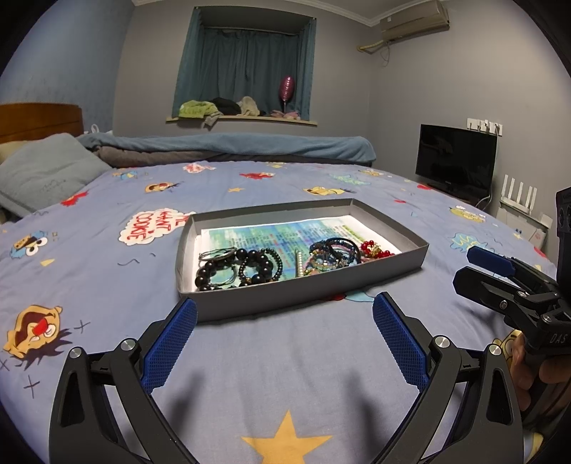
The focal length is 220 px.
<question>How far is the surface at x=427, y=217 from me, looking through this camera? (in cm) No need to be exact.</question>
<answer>About 45cm.</answer>
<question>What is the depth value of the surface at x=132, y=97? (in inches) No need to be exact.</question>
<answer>I'd estimate 59in.</answer>
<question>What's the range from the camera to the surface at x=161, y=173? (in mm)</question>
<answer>Roughly 745mm.</answer>
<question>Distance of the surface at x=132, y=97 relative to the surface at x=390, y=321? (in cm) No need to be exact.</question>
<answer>The distance is about 260cm.</answer>
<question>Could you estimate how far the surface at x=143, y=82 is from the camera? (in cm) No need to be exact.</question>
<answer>Approximately 147cm.</answer>
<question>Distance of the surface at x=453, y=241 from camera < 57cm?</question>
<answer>Yep.</answer>
